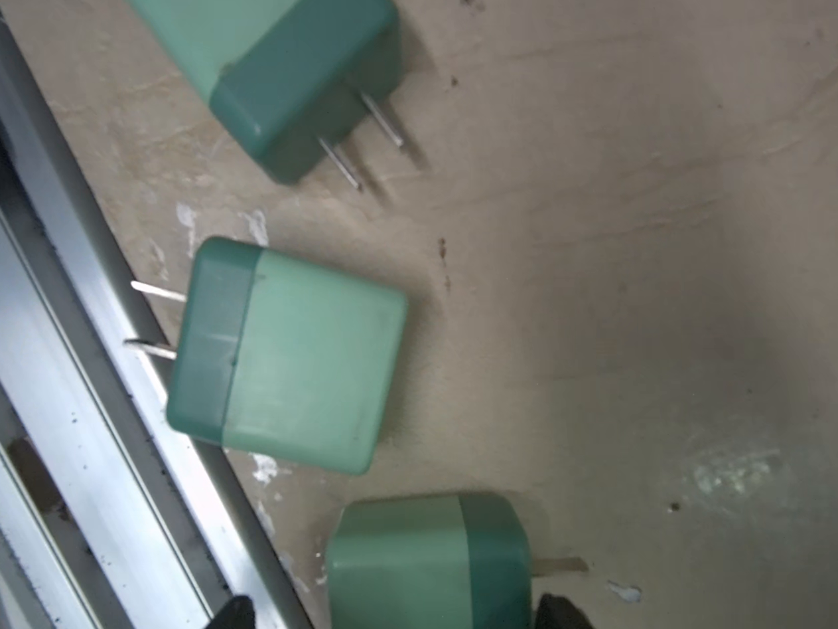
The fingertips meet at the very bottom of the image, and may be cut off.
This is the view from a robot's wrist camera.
Relative to the gripper, the boxy green two-pronged plug @ (282, 47) is on the left.
The distance between the camera and the boxy green two-pronged plug @ (282, 47) comes out to 8.7 centimeters.
To line the gripper up with the boxy green two-pronged plug @ (282, 47) in its own frame, it must move 10.2 centimeters up.
